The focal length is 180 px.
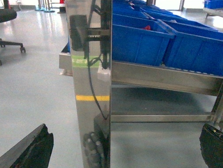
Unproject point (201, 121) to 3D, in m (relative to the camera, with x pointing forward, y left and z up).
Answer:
(0.995, -0.503, -0.211)

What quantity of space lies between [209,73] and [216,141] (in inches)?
37.78

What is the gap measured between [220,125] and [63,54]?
83.0 cm

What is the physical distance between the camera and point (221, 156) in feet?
0.272

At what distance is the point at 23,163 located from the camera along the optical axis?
7.1 cm

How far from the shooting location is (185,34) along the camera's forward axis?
2.641ft

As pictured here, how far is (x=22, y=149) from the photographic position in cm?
7.4

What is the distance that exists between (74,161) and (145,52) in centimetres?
58.2

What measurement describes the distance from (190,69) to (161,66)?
151 millimetres

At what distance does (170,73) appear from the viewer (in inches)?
33.85

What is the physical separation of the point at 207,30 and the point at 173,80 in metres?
0.494

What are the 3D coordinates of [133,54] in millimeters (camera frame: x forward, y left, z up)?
(850, -101, 137)

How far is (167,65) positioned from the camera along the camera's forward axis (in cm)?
89.2

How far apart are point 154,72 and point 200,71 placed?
0.259 metres

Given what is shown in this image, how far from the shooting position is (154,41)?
819 millimetres

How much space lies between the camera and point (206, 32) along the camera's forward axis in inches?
44.44

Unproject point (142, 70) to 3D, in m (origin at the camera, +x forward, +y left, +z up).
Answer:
(0.846, -0.142, 0.063)

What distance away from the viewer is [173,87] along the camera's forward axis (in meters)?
0.898
